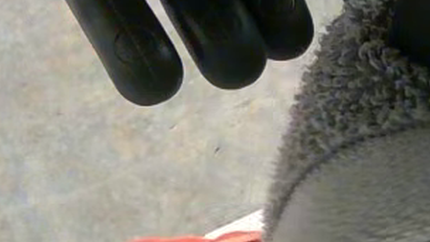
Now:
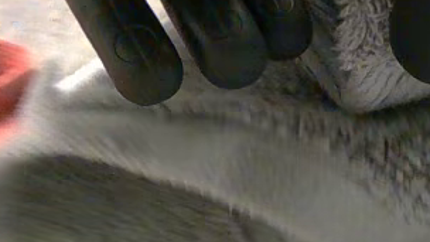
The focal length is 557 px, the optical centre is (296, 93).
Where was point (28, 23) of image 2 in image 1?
[250, 167]
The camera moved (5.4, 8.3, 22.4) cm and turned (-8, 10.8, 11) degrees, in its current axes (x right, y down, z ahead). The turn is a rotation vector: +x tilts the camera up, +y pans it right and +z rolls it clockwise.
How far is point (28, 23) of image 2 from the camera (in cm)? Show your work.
In image 1: (250, 167)
Lens distortion: small
Without the rotation = (250, 167) rotated by (8, -10.8, -11) degrees = (151, 108)
Parallax in x = 151 - 28 = 123 px
Pixels from centre = 151 - 296 = -145 px
Depth = (focal length * move right - pixels from centre * move ahead) / parallax = (557 * 5.4 - (-145) * 22.4) / 123 = (3007.8 - (-3248)) / 123 = 6255.8 / 123 = 50.9 cm
